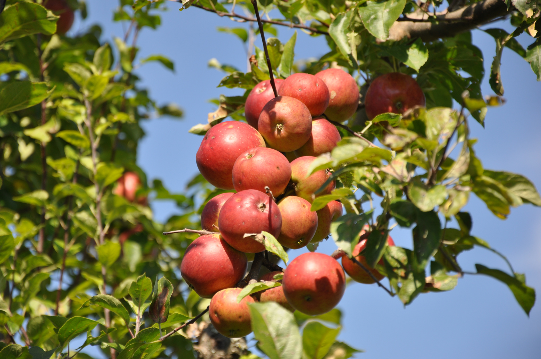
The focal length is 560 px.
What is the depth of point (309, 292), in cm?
50.2
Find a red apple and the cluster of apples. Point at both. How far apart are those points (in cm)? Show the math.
Red apple: at (225, 151), depth ≈ 59.9 cm
Cluster of apples: at (275, 198), depth ≈ 59.2 cm
Gap in the image plane ≈ 7.4 cm
Depth gap = 59.9 - 59.2 = 0.7 cm
Distance = √(gap in the image plane² + depth gap²) = √(7.4² + 0.7²) = 7.4 cm
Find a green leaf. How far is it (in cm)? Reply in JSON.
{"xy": [513, 285], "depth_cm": 48.9}
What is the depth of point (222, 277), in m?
0.556
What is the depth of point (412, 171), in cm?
49.3
